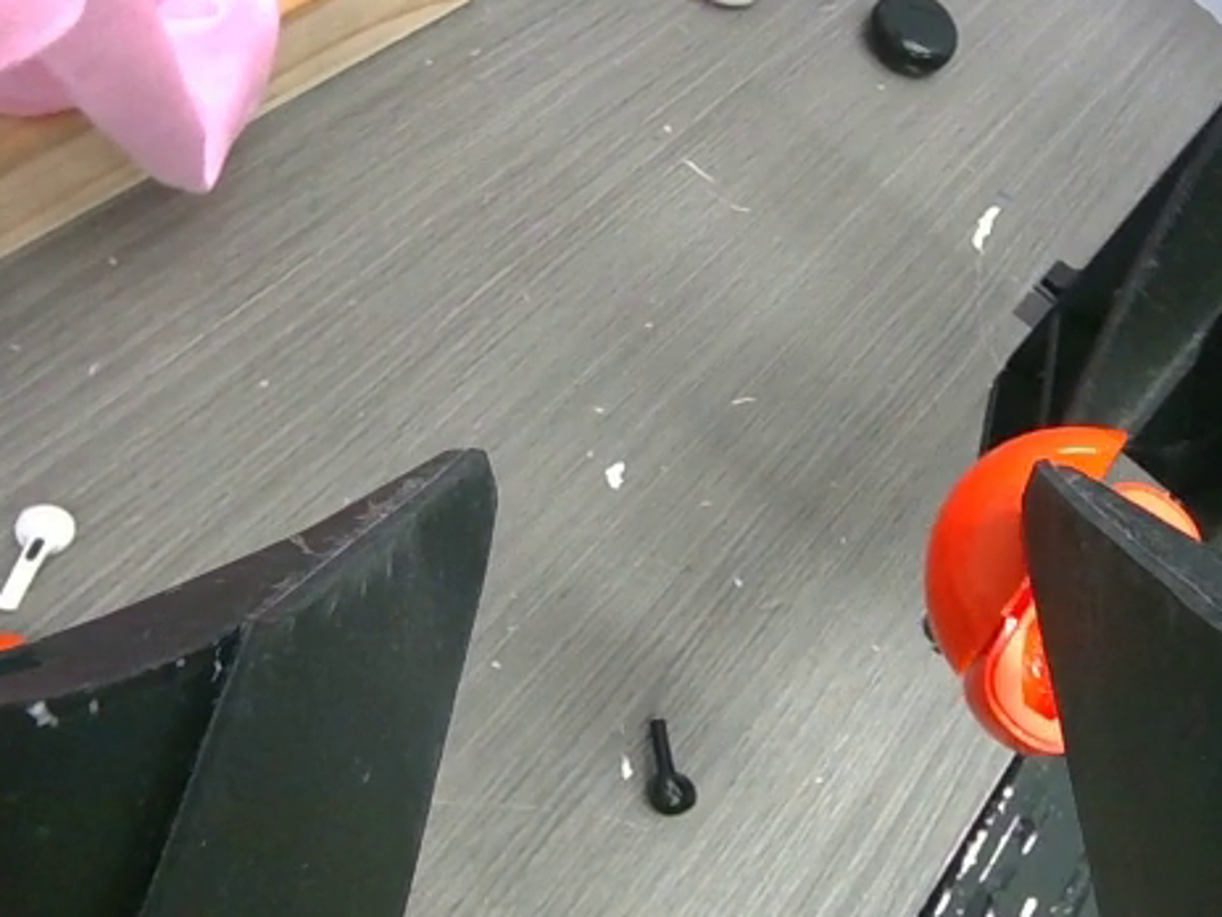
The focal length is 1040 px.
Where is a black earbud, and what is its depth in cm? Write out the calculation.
Location: (670, 768)
Opposite edges: (645, 739), (679, 813)
Span in the image = √((679 − 645)² + (813 − 739)²) = 81 px
Actual span ≈ 2.7 cm
Distance = focal length × actual span / span in the image = 1040 × 2.7 / 81 = 34.7 cm
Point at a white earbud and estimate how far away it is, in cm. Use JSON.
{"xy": [38, 546], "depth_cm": 31.9}
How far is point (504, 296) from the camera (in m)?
0.41
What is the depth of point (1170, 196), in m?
0.18
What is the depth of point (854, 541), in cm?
42.2
